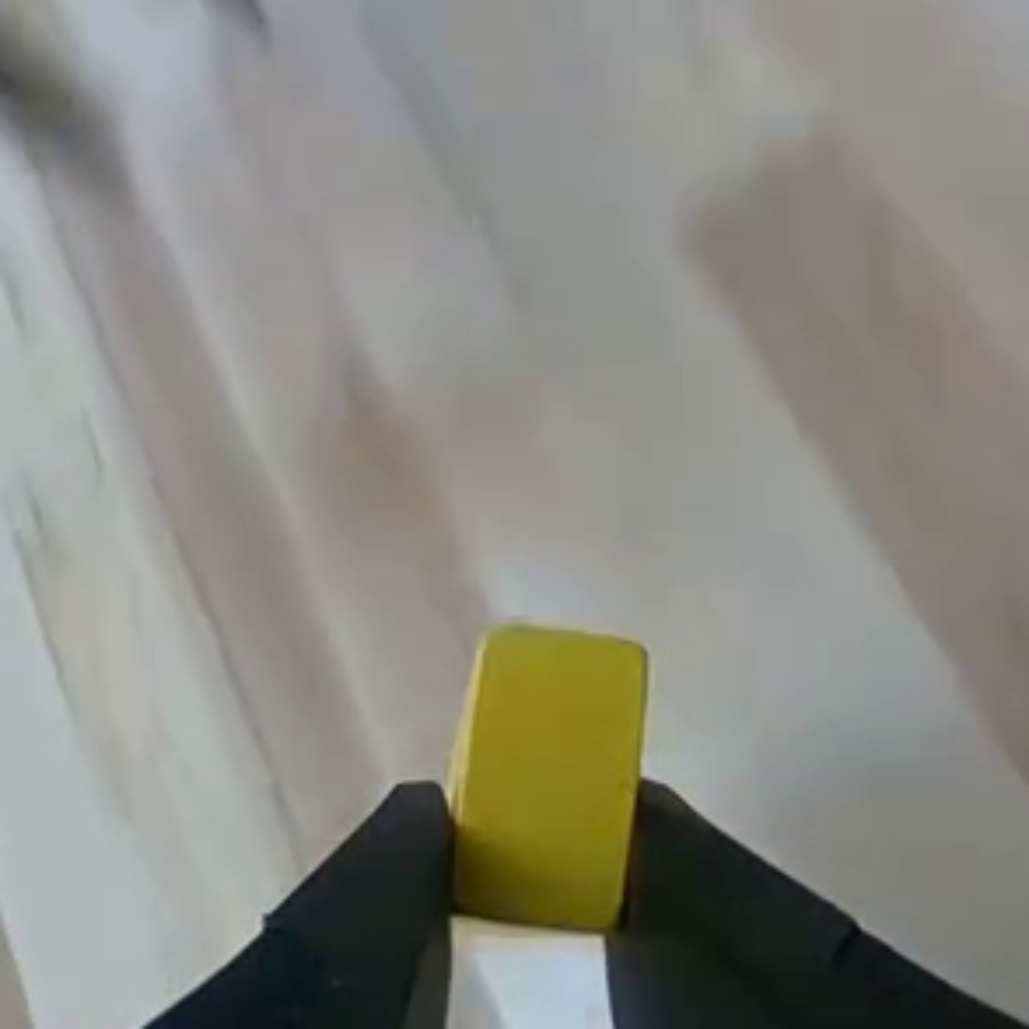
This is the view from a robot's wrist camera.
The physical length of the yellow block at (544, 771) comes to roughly 25 millimetres.
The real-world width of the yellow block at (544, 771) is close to 16 millimetres.
